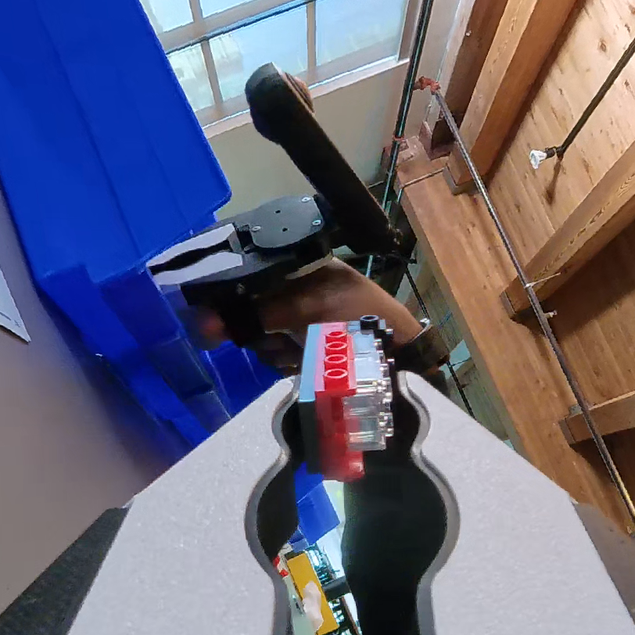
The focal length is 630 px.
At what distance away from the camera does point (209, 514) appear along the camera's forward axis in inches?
3.54

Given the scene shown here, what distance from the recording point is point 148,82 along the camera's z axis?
0.359 meters

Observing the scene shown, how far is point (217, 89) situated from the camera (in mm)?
4546

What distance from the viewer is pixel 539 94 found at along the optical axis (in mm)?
4604

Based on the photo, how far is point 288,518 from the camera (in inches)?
4.13

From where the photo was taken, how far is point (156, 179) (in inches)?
13.02
